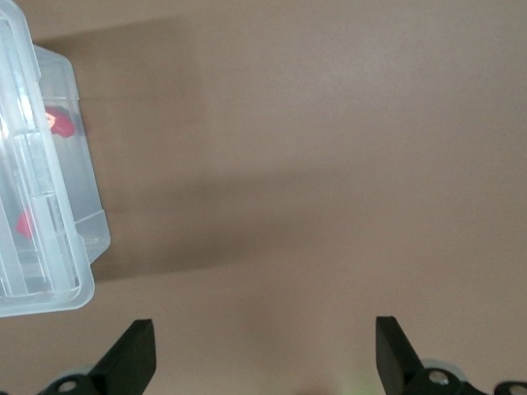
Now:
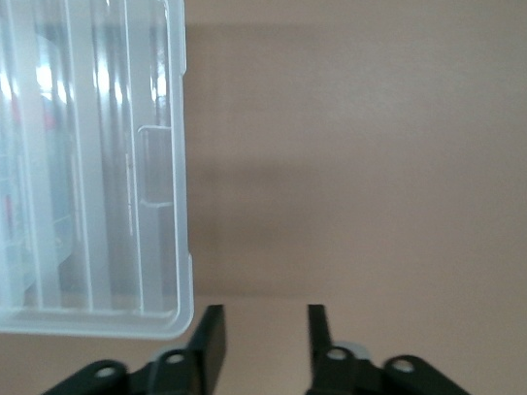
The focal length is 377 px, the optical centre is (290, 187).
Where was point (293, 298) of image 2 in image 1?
[318, 255]
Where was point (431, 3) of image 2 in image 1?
out of view
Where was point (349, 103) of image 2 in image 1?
[341, 63]
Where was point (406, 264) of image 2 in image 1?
[419, 206]
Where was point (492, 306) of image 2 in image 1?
[508, 234]
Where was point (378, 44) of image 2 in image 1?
[360, 2]
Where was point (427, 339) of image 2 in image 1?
[450, 274]
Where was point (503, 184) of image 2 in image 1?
[500, 116]
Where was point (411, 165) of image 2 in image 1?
[408, 112]
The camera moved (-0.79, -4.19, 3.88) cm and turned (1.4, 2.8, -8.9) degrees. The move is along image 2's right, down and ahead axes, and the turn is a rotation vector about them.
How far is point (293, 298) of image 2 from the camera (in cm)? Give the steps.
In image 1: (318, 255)
Lens distortion: small
With the camera's turn undone = (318, 255) rotated by (-1.4, -2.8, 8.9) degrees = (288, 266)
Parallax in y = 266 - 298 = -32 px
Pixels from centre = 266 - 187 = 79 px
Depth = (focal length * move down - pixels from centre * move ahead) / parallax = (377 * (-4.19) - 79 * 3.88) / (-32) = (-1579.63 - 306.52) / (-32) = -1886.15 / (-32) = 58.9 cm
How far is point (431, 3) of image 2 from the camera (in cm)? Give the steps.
In image 1: out of view, so can't triangulate
Depth by eye: about 51.1 cm
